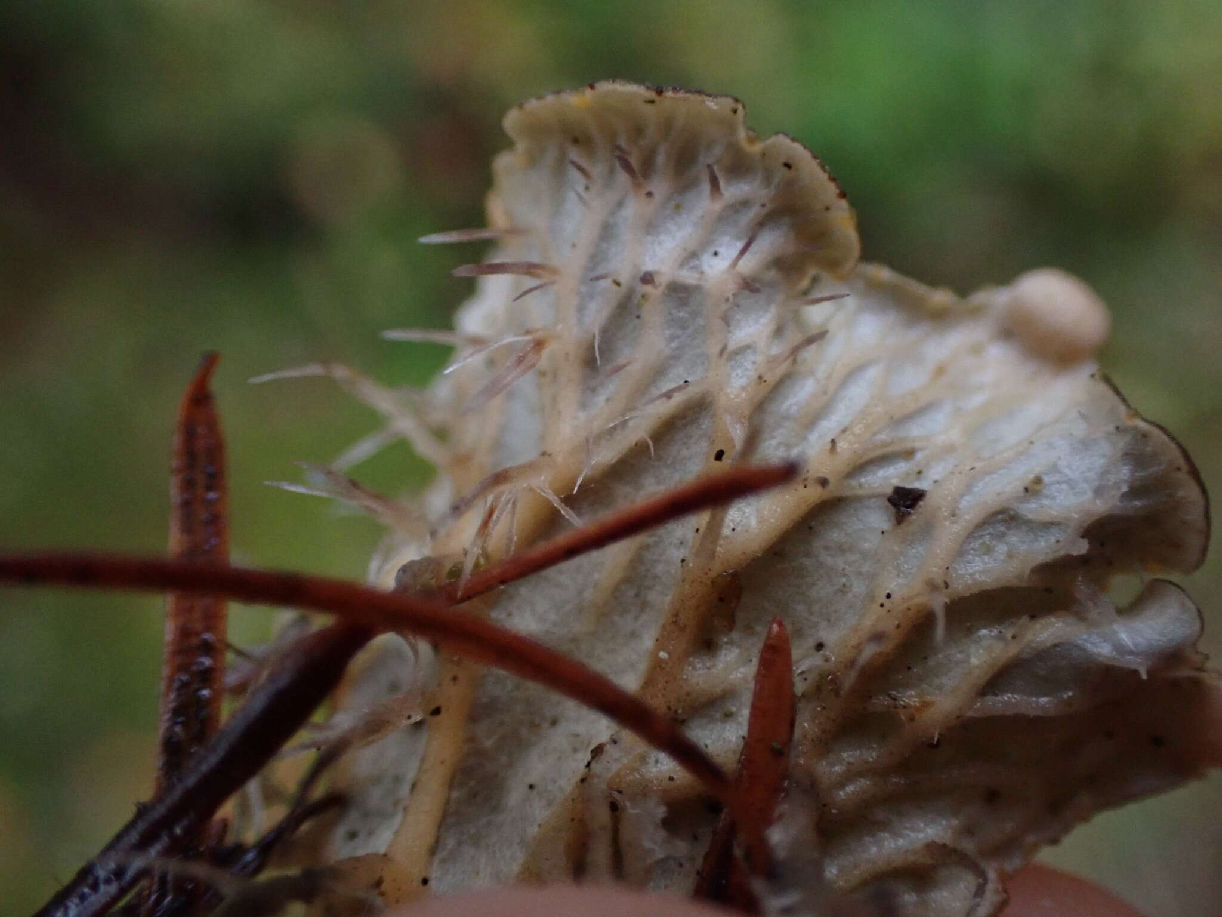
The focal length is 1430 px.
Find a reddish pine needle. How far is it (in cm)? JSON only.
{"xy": [193, 610], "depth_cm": 3.6}
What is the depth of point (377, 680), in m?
0.04
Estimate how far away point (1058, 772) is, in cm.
3.6
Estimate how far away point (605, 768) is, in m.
0.03
